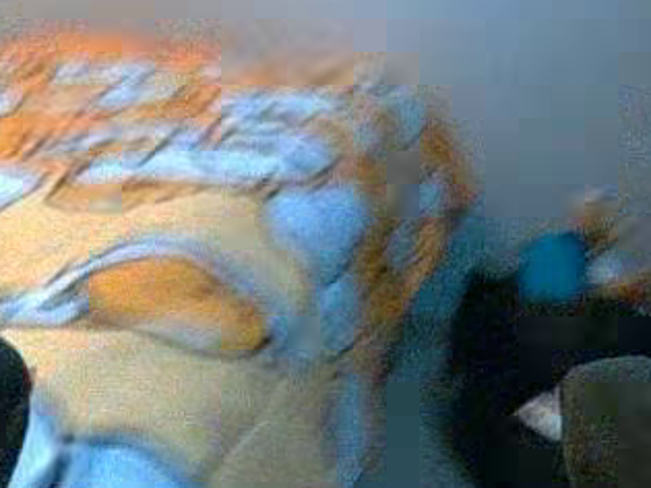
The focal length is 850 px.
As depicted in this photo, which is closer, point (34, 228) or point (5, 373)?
point (5, 373)

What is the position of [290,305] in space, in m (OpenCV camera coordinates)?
(-0.026, 0.044, 0.613)

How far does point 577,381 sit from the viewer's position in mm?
110

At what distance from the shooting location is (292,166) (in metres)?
0.83

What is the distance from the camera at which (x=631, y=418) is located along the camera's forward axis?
92 mm

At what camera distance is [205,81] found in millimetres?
1128

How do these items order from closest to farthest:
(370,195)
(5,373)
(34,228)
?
(5,373) < (34,228) < (370,195)

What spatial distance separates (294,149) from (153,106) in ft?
0.71

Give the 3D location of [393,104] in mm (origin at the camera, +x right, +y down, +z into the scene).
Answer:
(92, -193, 1216)

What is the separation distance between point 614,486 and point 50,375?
382 mm

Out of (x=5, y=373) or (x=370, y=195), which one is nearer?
(x=5, y=373)

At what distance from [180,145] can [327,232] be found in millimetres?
193

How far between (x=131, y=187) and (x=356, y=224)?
225 millimetres

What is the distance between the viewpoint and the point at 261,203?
734 mm

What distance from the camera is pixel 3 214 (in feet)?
2.14

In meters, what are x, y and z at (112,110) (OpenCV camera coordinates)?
(-0.249, -0.156, 0.979)

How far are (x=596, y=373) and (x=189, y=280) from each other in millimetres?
466

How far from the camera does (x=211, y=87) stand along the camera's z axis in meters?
1.09

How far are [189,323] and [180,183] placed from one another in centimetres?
24.9

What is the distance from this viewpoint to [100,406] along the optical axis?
16.41 inches

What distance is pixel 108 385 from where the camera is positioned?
0.43m

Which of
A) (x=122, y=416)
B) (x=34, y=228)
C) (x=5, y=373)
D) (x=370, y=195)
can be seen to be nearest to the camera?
(x=5, y=373)
